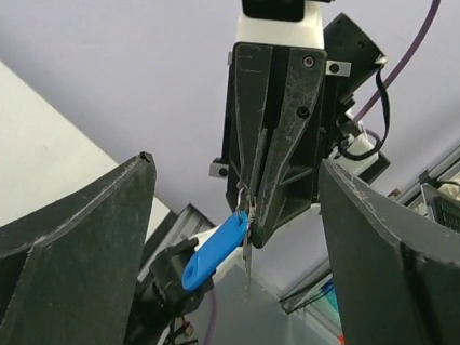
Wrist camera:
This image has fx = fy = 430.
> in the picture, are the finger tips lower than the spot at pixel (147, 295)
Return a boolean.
False
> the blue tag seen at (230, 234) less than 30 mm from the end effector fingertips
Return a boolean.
False
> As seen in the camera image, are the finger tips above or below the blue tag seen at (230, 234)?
Above
